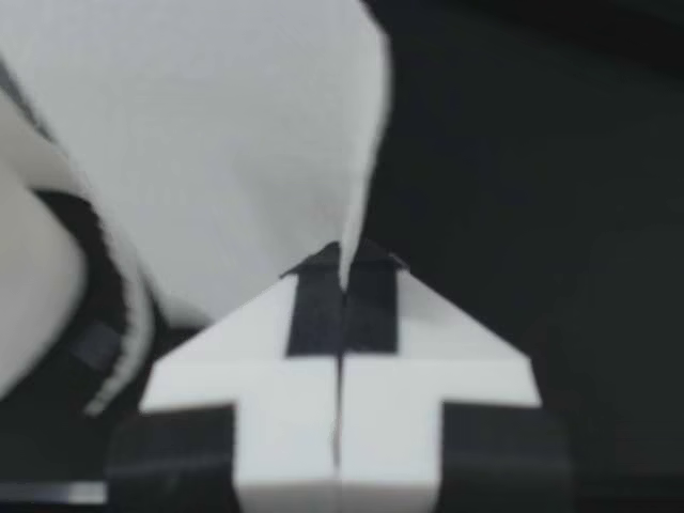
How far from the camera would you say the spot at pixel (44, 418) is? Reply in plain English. The spot at pixel (44, 418) sits about 0.322 m away.
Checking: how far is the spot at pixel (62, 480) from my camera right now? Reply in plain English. Depth: 0.306 m.
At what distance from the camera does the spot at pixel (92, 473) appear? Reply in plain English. Somewhere near 0.306 m.
